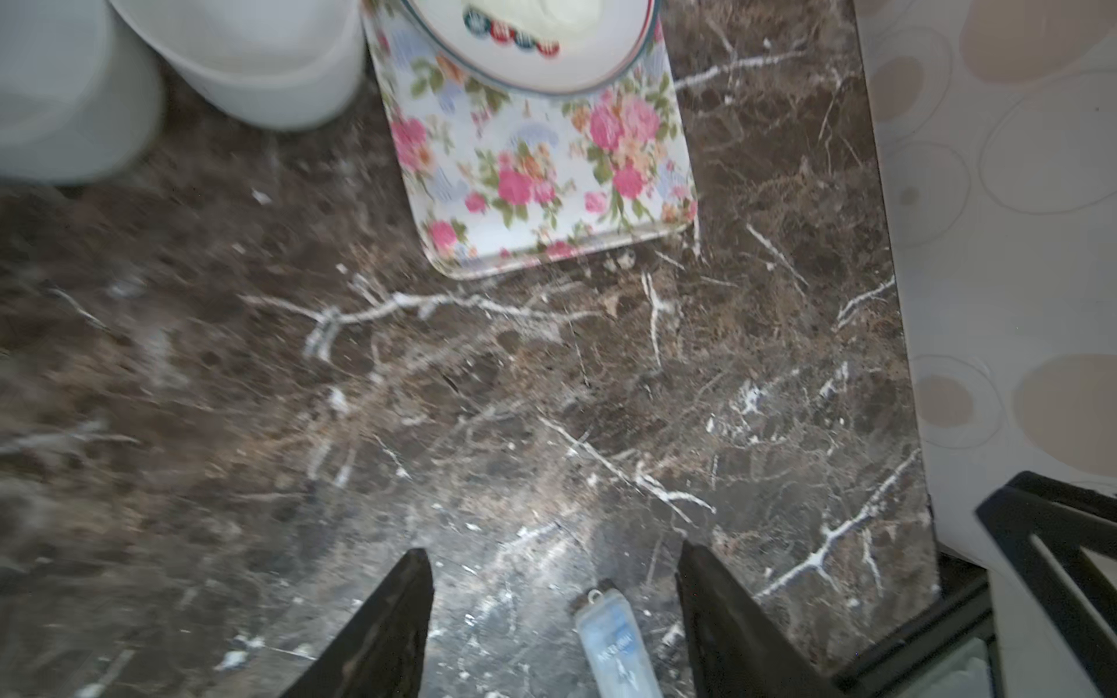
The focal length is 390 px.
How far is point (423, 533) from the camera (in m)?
0.258
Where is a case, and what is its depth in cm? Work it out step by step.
Pixel: (618, 647)
Edges: (585, 656), (641, 635)
Span in pixels = √((641 - 585)² + (656 - 635)²) = 60 px
Physical span ≈ 4.4 cm
Depth = focal length · physical span / span in pixels = 390 · 4.4 / 60 = 28.6 cm
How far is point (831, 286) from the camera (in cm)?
37.4
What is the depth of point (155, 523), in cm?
21.5
